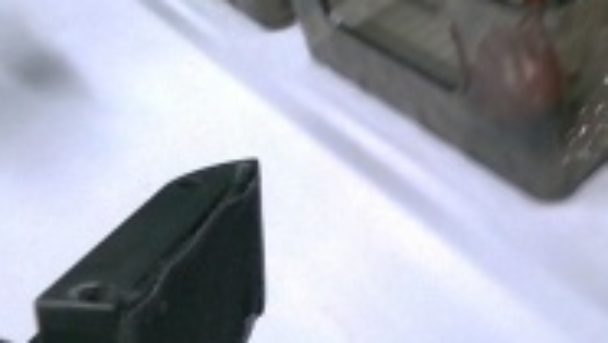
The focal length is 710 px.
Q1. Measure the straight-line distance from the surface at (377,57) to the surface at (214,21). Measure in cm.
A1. around 13.8cm

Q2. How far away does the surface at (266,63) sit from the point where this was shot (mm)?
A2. around 336mm

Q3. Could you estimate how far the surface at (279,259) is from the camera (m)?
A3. around 0.244m

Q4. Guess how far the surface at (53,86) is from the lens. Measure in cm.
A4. around 37.5cm

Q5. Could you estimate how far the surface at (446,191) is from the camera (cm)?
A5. around 24.3cm

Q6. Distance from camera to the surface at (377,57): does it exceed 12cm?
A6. yes

